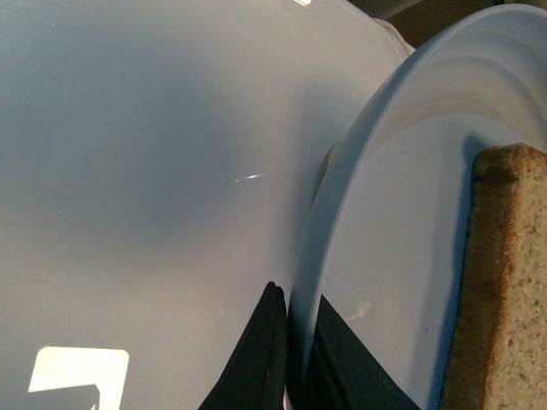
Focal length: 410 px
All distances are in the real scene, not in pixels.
Measured point to point, the spot at (158,403) and the spot at (51,136) are 23.7 cm apart.
The additional distance from the camera to the spot at (158,403), beyond the spot at (466,294), is 18.7 cm.
The distance separating the spot at (527,180) and the spot at (466,294) is roughly 4.7 cm.
Out of the spot at (527,180) and the spot at (81,134), the one further from the camera is the spot at (81,134).
The distance from the camera to the spot at (51,136) is 31.5 cm.
